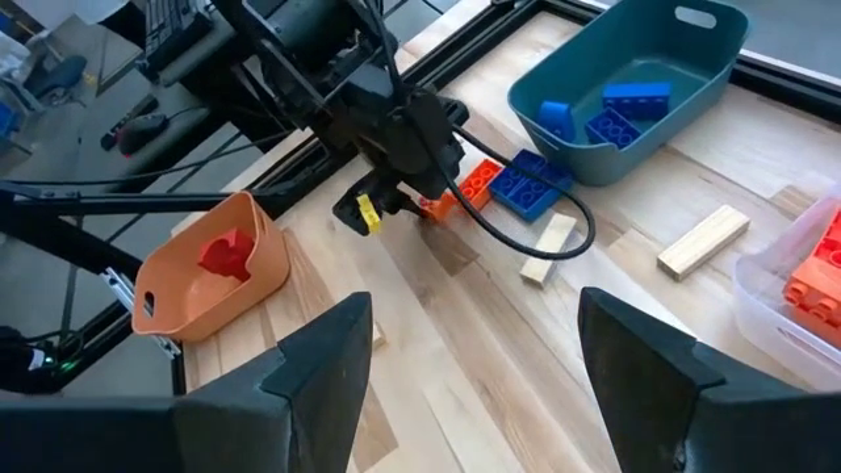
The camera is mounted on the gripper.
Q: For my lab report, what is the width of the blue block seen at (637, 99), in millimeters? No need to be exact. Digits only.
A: 37
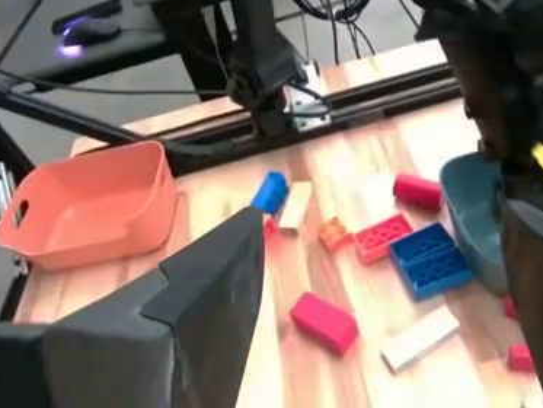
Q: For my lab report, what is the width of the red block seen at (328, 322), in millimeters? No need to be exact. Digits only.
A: 36
